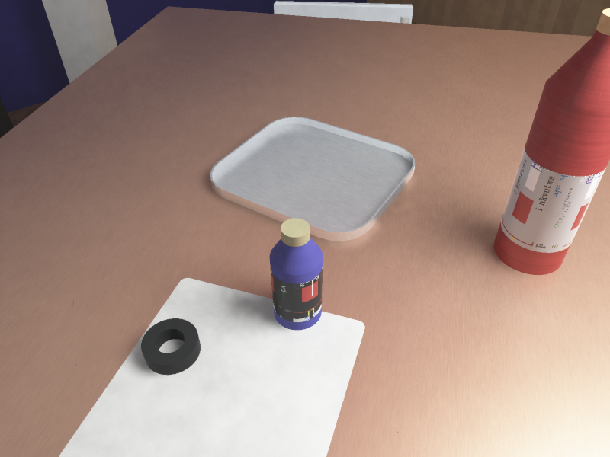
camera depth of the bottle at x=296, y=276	53 cm.
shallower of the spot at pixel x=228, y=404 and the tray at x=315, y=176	The spot at pixel x=228, y=404.
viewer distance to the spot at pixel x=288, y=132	92 cm.
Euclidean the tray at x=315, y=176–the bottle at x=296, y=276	31 cm.
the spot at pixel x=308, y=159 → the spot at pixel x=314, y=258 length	35 cm.
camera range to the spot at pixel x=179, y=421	51 cm.
